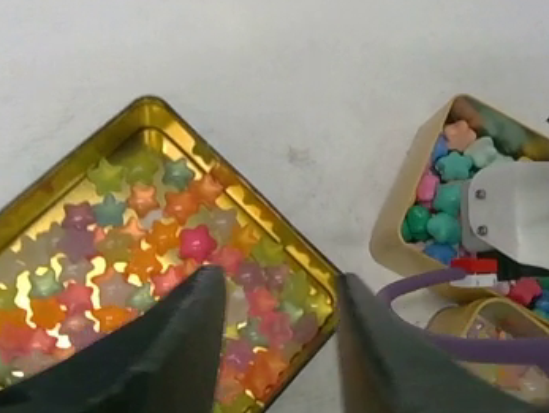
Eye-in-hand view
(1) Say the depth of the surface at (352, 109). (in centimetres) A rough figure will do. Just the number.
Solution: 43
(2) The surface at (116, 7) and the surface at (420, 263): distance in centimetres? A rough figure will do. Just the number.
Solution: 26
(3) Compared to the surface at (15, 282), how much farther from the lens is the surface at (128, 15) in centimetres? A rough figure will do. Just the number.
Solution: 7
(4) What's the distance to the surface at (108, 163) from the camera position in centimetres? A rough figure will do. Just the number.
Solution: 38
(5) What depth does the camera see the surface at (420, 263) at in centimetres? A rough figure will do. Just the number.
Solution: 38
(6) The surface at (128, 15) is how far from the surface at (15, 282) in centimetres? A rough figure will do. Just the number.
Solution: 19
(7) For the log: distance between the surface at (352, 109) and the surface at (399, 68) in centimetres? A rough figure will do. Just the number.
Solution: 5
